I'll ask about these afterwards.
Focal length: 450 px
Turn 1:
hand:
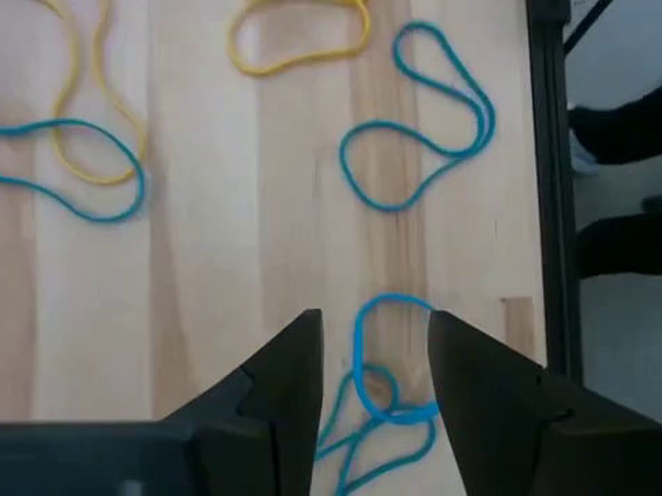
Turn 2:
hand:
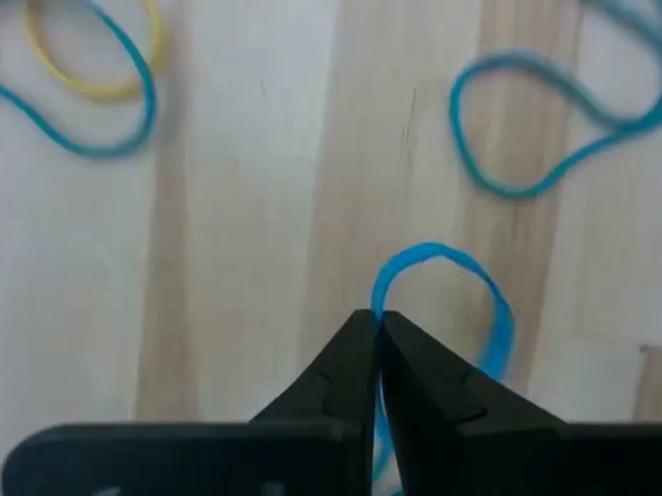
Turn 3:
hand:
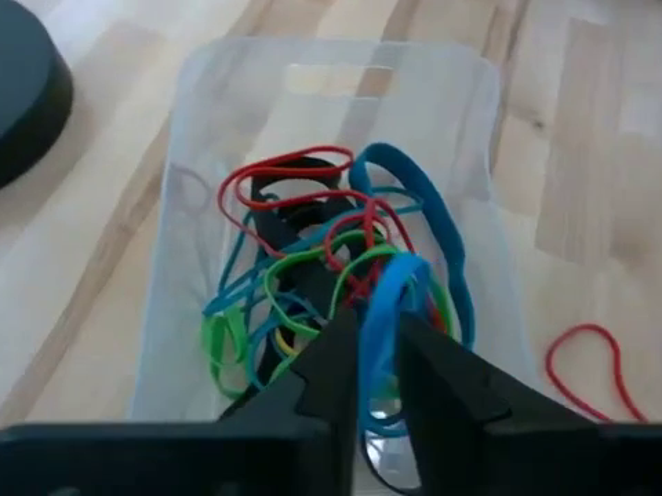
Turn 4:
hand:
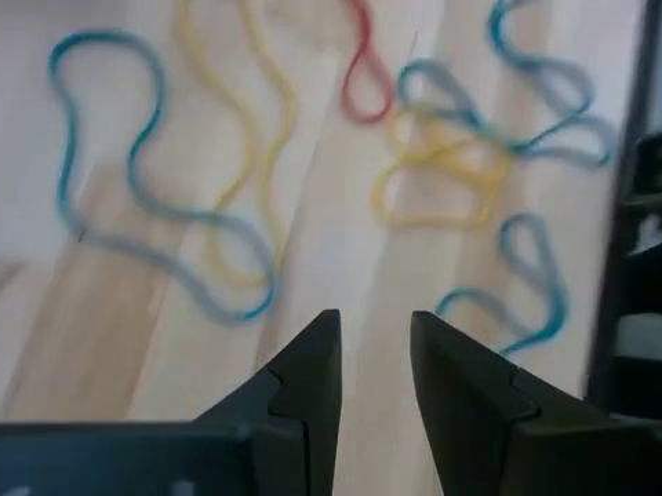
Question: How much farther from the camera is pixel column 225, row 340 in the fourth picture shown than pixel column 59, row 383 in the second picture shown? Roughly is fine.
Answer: 65mm

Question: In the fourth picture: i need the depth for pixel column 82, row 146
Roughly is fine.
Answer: 184mm

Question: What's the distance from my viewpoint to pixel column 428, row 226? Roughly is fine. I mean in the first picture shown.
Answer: 212mm

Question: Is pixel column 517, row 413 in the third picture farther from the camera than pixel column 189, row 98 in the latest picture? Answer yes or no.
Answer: no

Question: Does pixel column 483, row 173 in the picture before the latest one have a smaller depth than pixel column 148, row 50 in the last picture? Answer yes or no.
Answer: no

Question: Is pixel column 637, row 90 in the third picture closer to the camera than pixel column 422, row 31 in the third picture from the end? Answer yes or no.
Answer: no

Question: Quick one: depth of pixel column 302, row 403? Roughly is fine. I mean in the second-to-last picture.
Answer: 62mm

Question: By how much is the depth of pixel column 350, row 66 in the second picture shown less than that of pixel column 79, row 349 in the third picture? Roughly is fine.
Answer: 81mm

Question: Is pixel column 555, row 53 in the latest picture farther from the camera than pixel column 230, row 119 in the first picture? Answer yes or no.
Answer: yes

